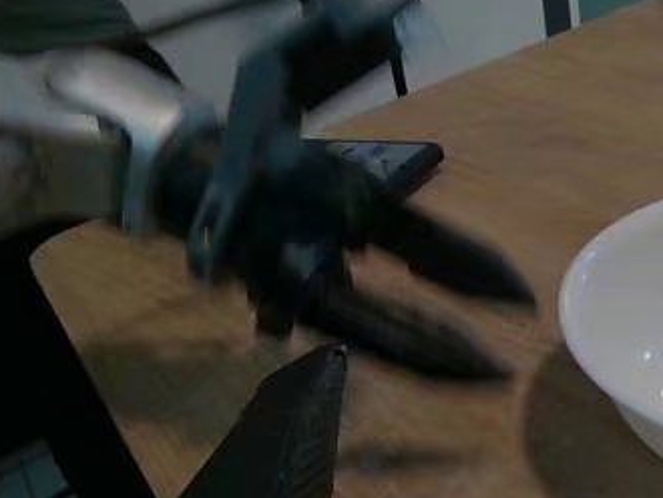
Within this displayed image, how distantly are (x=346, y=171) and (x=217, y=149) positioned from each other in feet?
0.141

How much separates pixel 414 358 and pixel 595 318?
69 mm

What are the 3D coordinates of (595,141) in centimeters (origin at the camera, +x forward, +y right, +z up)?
(47.9, 16.1, 6.6)

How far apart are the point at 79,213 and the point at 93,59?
0.054m

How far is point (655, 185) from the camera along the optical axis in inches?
16.17

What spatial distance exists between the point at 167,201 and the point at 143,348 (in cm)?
13.4

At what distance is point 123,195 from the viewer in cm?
28.4

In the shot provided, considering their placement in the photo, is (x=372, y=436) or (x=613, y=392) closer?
(x=613, y=392)

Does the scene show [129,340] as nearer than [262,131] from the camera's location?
No

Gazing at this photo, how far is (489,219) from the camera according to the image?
424 millimetres

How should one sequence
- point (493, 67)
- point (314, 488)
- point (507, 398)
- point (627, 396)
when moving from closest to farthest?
point (314, 488) < point (627, 396) < point (507, 398) < point (493, 67)

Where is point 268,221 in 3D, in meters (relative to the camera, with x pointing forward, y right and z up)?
(0.253, -0.019, 0.008)

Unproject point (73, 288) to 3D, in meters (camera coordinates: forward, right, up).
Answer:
(0.472, -0.143, -0.022)

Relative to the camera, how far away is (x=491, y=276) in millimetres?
285

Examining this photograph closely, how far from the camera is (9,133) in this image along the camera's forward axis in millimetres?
267

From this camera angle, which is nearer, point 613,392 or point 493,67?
point 613,392

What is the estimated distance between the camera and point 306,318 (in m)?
0.249

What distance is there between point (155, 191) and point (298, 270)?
2.63 inches

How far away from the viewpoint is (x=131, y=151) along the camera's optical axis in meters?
0.276

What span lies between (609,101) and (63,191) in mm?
383

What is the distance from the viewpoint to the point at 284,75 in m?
0.256

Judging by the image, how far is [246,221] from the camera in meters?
0.256

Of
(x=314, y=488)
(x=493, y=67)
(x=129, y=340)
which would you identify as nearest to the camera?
(x=314, y=488)
